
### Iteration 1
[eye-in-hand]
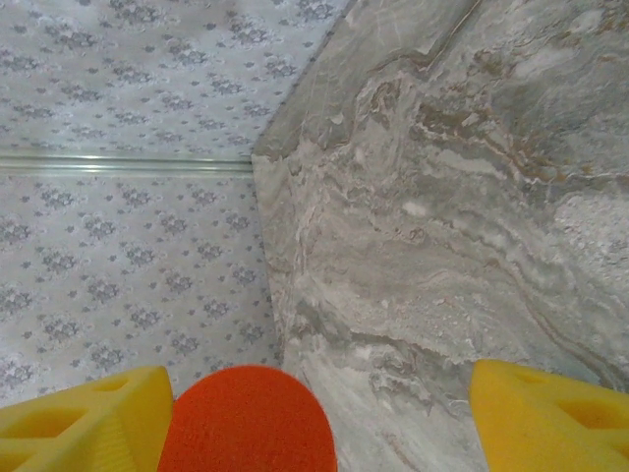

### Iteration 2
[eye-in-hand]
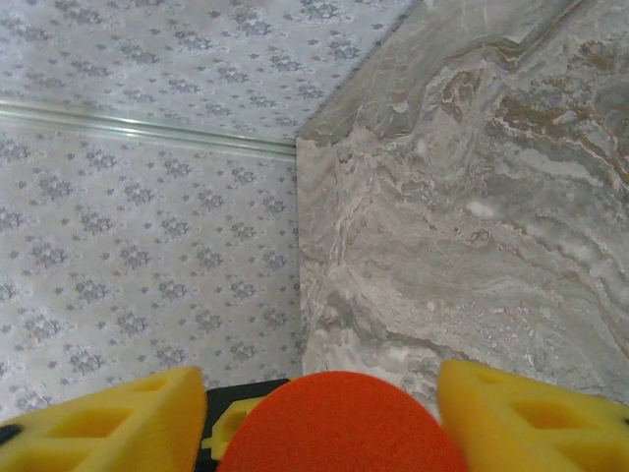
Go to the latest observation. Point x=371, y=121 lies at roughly 20.4 inches from the camera.
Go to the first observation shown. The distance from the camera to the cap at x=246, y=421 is 4.2 inches.

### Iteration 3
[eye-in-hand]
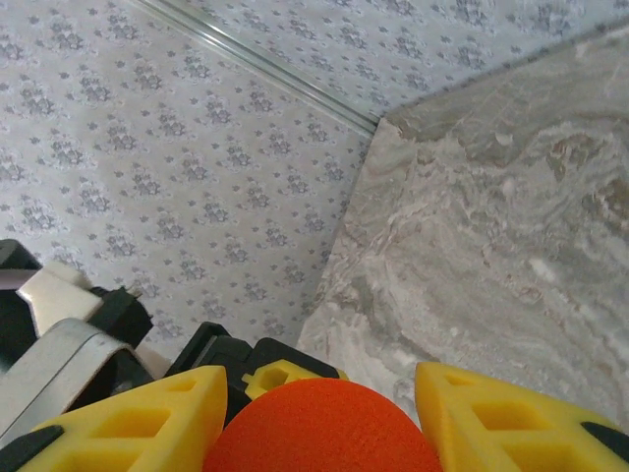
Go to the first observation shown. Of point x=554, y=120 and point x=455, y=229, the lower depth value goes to point x=554, y=120.
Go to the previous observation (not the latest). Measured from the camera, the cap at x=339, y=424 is 3.1 inches away.
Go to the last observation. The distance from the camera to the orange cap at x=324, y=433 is 3.2 inches.
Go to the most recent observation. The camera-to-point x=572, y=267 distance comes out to 13.1 inches.
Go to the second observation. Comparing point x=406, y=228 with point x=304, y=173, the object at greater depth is point x=304, y=173.
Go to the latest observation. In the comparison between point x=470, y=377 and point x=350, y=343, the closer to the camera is point x=470, y=377.
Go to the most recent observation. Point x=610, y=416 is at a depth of 10.7 inches.
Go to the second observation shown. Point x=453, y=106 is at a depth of 15.0 inches.
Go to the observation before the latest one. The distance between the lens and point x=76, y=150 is 26.4 inches.
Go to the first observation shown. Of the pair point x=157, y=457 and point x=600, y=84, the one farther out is point x=600, y=84.
